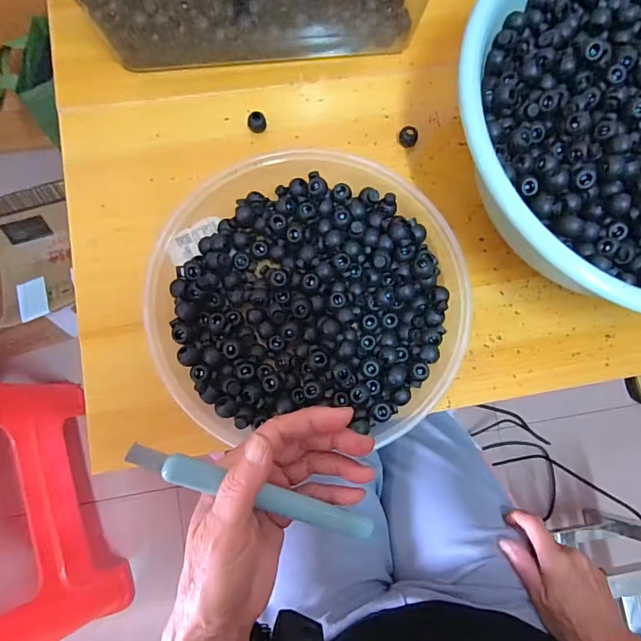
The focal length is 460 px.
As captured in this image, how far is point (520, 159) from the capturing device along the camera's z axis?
32.9cm

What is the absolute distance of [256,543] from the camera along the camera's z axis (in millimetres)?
237

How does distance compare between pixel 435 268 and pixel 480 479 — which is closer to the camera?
pixel 435 268

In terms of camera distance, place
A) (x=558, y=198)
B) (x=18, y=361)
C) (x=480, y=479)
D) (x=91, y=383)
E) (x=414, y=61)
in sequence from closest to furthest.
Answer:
(x=558, y=198) < (x=91, y=383) < (x=414, y=61) < (x=480, y=479) < (x=18, y=361)

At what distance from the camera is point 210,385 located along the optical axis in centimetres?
32.5

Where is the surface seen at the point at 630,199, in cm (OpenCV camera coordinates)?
(21.0, -8.0, 30.9)

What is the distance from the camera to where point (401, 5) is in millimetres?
430

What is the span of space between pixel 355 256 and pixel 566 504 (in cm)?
73.4

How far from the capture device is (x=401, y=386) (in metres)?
0.333

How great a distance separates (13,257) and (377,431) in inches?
30.21

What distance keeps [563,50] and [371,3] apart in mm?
175

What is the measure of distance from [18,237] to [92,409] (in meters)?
0.591

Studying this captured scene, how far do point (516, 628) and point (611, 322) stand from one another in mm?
278

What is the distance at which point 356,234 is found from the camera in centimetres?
35.5

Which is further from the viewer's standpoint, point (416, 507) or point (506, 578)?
point (416, 507)

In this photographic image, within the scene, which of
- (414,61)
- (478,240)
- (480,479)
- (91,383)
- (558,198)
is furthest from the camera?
(480,479)

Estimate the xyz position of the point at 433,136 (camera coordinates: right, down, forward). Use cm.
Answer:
(9.9, -15.8, 41.1)

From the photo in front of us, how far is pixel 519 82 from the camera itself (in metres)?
0.337

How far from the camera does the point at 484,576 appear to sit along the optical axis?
0.402 metres

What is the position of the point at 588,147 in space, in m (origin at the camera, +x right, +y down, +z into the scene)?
(0.182, -0.115, 0.313)

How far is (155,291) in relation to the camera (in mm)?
331

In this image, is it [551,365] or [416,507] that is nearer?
[551,365]

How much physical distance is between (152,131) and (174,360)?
0.680ft
